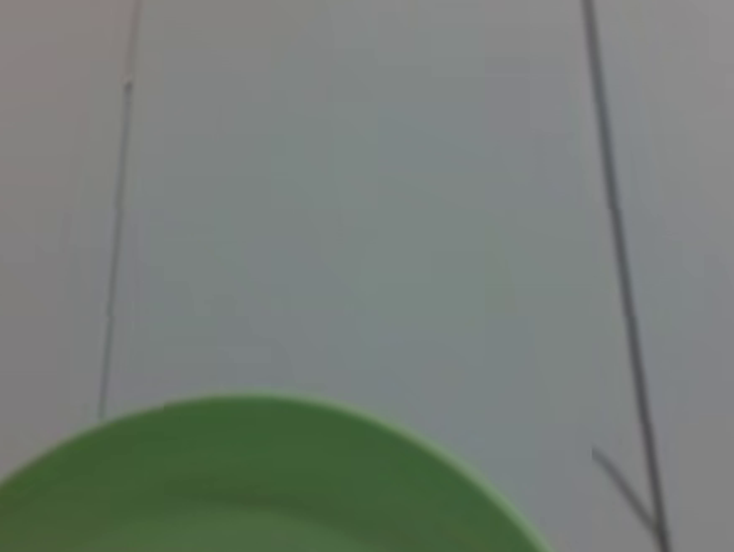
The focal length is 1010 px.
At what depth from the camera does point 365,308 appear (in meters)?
0.60

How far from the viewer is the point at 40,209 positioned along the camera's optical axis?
0.78 metres

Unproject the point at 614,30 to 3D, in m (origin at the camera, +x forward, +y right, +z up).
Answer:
(0.595, 0.145, 0.143)

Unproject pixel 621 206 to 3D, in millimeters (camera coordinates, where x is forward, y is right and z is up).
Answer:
(553, 139, 38)

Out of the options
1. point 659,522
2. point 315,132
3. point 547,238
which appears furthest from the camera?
point 315,132

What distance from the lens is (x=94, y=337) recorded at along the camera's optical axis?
0.70 metres

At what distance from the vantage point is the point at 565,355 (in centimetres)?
53.6

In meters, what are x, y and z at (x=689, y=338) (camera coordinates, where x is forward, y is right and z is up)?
(0.509, 0.163, -0.032)

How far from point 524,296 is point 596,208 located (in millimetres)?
63

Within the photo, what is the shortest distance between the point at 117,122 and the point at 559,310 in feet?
1.29

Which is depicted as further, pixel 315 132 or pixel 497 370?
pixel 315 132

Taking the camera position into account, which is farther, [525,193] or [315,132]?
[315,132]

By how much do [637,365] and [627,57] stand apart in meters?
0.18

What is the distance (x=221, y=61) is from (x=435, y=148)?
20.6cm

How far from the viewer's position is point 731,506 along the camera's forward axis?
0.47 m

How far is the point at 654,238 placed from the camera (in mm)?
537

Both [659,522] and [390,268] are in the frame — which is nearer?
[659,522]

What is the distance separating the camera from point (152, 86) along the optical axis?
768 millimetres

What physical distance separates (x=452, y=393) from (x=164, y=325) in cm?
21.7

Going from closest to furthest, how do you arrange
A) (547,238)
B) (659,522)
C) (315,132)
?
1. (659,522)
2. (547,238)
3. (315,132)

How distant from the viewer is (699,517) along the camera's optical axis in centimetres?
47.8

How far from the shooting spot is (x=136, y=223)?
0.72 metres

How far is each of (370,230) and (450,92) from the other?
0.10m
